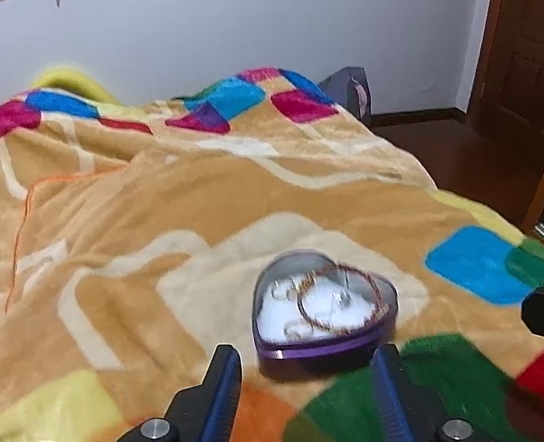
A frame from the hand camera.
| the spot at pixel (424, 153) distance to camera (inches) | 69.8 |
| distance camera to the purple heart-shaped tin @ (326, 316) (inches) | 10.0 |
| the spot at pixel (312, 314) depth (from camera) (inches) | 10.1 |
